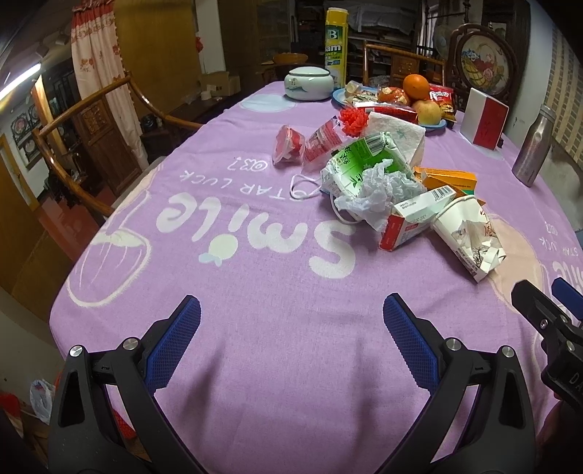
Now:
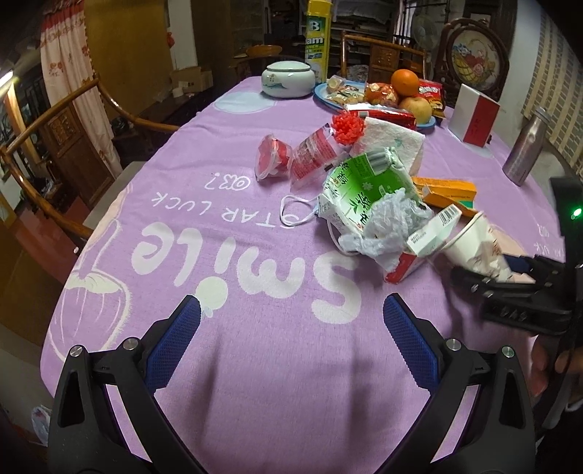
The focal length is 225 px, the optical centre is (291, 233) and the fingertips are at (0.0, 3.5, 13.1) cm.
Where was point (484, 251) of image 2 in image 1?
[471, 228]
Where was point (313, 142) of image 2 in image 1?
[322, 131]
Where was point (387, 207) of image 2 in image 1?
[374, 171]
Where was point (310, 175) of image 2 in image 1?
[319, 159]
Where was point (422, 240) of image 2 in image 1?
[412, 207]
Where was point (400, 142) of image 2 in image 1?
[403, 134]
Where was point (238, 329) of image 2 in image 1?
[241, 275]
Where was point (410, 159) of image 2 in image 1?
[412, 149]
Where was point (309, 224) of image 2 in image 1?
[314, 198]
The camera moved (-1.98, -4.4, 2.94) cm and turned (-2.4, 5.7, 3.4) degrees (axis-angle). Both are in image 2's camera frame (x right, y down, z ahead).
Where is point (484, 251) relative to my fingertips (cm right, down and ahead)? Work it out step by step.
In image 1: (471, 228)
Lens distortion: too large to triangulate
Depth by eye ~ 15.5 cm
Right of the camera ~ 18.3 cm
Down from the camera ~ 1.8 cm
From the fingertips = (right, down, depth) - fingertips = (18.3, 1.8, 15.5) - (0.0, 3.5, 13.1) = (18.3, -1.7, 2.4) cm
Between the fingers? no
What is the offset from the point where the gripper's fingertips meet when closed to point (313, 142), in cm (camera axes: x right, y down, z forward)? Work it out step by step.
In image 1: (322, 131)
Lens distortion: too large to triangulate
Depth by eye ~ 24.7 cm
Right of the camera ~ 2.5 cm
Down from the camera ~ -10.6 cm
From the fingertips = (right, down, depth) - fingertips = (2.5, -10.6, 24.7) - (0.0, 3.5, 13.1) = (2.5, -14.1, 11.6) cm
Between the fingers? no
